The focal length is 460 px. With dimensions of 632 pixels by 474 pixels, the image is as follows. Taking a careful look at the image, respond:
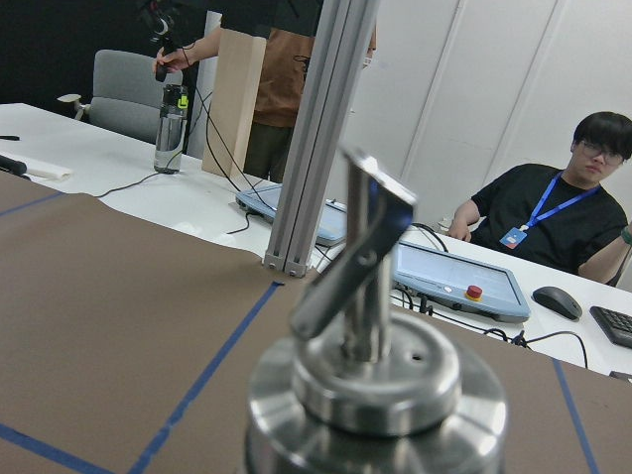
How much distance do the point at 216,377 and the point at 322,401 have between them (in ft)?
1.10

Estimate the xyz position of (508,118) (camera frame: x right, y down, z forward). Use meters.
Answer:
(0.975, -0.601, 2.322)

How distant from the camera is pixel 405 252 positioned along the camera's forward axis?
3.484ft

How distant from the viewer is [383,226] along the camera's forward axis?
0.14m

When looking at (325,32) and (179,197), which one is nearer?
(325,32)

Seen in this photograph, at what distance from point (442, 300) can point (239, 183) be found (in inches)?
26.96

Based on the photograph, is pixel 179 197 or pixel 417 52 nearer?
pixel 179 197

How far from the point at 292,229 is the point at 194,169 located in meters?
0.80

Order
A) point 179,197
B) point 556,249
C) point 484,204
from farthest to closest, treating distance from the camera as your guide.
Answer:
point 484,204 → point 556,249 → point 179,197

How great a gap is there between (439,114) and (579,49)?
2.280 ft

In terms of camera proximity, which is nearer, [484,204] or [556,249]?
[556,249]

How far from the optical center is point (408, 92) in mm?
2389

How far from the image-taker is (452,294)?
91.7 centimetres

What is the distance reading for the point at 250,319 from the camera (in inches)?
21.87

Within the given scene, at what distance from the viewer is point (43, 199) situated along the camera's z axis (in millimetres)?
719

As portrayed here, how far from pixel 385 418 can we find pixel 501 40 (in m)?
2.47

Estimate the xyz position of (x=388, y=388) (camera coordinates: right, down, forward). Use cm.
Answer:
(2.4, 4.9, 14.9)

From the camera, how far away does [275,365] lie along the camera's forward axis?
0.18 meters

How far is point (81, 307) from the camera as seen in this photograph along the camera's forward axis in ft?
1.66

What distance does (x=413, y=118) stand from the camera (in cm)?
242.6

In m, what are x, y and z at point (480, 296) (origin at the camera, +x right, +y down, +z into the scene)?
(0.329, 0.118, 0.917)

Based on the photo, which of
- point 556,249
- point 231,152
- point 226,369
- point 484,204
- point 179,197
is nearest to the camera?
point 226,369

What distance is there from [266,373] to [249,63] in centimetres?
118.1
